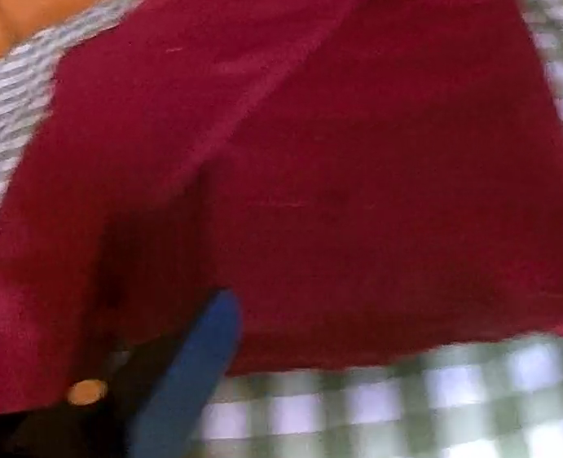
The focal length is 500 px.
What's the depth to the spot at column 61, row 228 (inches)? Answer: 10.2in or so.
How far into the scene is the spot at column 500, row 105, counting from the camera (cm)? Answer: Its depth is about 21.2cm.
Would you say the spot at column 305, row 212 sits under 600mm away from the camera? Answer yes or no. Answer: Yes
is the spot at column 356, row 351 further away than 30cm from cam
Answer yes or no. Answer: No
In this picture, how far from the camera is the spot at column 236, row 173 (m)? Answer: Depth: 0.258m.
